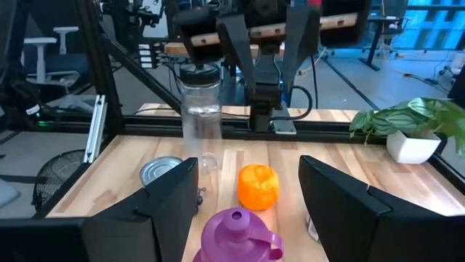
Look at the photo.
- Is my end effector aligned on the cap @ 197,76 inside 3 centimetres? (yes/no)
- no
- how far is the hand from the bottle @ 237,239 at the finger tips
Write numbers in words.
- six centimetres
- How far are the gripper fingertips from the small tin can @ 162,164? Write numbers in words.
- thirty-six centimetres
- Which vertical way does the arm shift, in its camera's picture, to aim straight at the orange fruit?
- down
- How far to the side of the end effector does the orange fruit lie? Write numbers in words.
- three centimetres right
